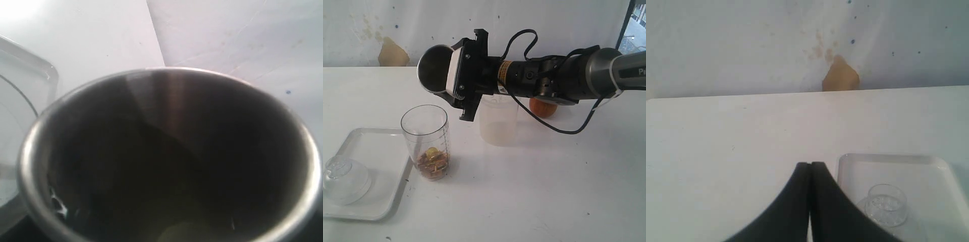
**Does pixel (955, 171) appear closer to the camera than pixel (800, 29) in this picture?**
Yes

**Is the camera closer to pixel (862, 12) than to the tray located at (888, 160)?**
No

**Quick one: pixel (846, 123) nearer the lens than pixel (893, 195)?**
No

**distance camera pixel (848, 212)
(Unit: cm)**
7 cm

